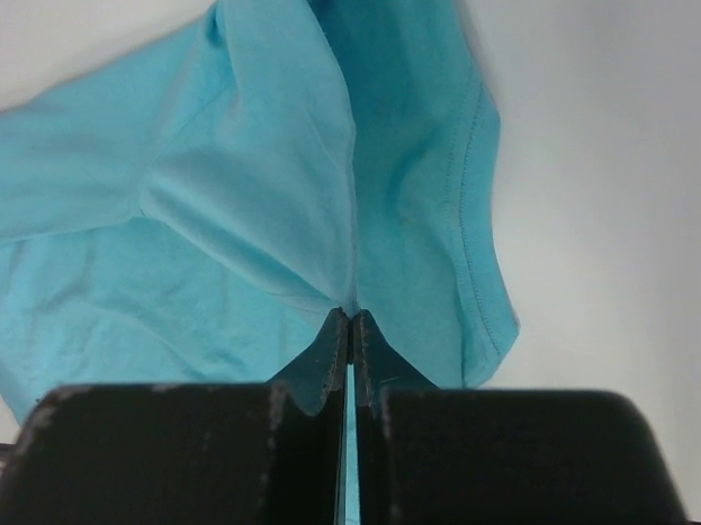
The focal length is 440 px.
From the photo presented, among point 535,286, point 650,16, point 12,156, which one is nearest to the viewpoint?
point 650,16

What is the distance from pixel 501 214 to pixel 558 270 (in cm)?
4.6

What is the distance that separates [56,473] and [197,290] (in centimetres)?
31.9

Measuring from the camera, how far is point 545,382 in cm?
26.8

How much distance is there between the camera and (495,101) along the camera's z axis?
0.215m

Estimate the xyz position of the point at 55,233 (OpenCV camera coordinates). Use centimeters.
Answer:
(-26.2, -2.6, 37.3)

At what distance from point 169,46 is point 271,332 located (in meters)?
0.207

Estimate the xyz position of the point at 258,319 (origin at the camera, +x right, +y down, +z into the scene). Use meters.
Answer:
(-0.072, 0.045, 0.329)

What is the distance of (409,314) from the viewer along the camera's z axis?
0.274 meters

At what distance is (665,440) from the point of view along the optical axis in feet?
0.838

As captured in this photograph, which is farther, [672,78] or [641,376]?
[641,376]

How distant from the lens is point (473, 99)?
212 mm

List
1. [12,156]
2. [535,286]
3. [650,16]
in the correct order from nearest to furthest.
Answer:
[650,16]
[535,286]
[12,156]

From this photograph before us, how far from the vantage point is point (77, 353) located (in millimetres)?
438

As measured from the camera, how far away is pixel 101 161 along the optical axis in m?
0.323

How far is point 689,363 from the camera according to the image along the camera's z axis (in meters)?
0.233

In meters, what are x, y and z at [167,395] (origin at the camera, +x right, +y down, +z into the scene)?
(-0.018, 0.013, 0.040)

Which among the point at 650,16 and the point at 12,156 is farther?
the point at 12,156

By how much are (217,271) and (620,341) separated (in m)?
0.274

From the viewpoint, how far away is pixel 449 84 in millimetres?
211

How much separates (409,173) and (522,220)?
2.67 inches

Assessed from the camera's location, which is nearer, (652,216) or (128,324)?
(652,216)

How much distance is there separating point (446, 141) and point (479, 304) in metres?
0.098
